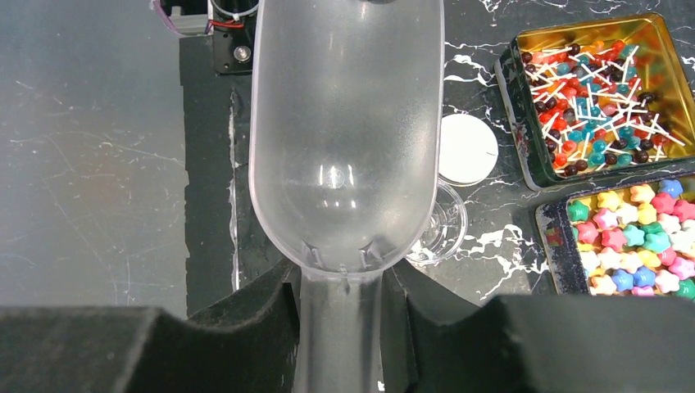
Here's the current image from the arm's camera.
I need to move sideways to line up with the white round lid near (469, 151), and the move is 5.6 inches to the right.
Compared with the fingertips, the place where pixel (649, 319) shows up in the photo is lower.
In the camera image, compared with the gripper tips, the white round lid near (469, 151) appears higher.
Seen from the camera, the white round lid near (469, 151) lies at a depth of 15.8 inches.
